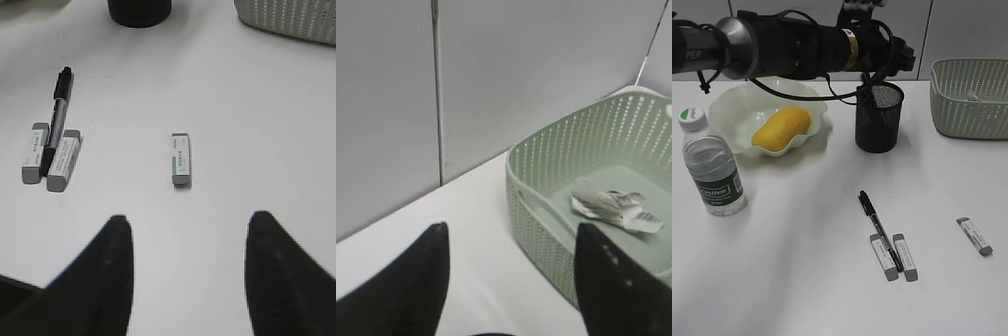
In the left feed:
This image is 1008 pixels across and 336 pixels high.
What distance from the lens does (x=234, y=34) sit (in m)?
0.496

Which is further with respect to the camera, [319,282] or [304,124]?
[304,124]

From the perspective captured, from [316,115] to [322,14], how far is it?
105mm

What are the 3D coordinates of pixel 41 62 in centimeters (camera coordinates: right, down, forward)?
(-13.2, -11.1, 48.4)

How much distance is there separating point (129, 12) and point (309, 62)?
0.661 feet

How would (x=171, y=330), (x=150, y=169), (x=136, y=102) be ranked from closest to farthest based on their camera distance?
(x=171, y=330) → (x=150, y=169) → (x=136, y=102)

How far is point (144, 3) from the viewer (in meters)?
0.488

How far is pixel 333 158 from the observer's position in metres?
0.392

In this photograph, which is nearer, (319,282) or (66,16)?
(319,282)

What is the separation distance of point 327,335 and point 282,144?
0.348m

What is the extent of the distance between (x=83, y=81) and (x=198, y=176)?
16.6 cm

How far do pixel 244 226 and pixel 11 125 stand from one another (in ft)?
0.773

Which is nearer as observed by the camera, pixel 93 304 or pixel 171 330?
pixel 93 304

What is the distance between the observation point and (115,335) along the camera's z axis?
0.331 ft

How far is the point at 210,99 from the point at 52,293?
0.374 m

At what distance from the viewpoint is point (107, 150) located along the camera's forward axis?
411mm

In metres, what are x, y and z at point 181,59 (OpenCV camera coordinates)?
(0.015, -0.114, 0.477)

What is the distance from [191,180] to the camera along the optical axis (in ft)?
1.269

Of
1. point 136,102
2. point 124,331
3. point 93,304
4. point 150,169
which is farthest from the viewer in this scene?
point 136,102

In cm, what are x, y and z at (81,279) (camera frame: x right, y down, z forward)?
(-1.6, 2.1, 8.7)

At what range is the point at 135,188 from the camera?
0.385 m

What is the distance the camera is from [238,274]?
335 millimetres

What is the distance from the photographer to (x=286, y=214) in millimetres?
362
